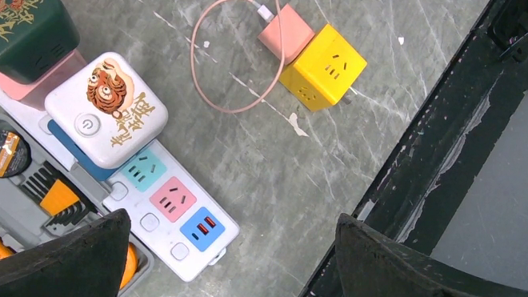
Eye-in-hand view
<question>how wide would u say the yellow cube socket is
I need it in centimeters. A rough figure will do.</question>
<answer>It's about 8 centimetres across.</answer>
<question>Estimate the camera's range to the yellow cube socket. I need it in centimeters. A rough figure will do.</question>
<answer>34 centimetres or so.</answer>
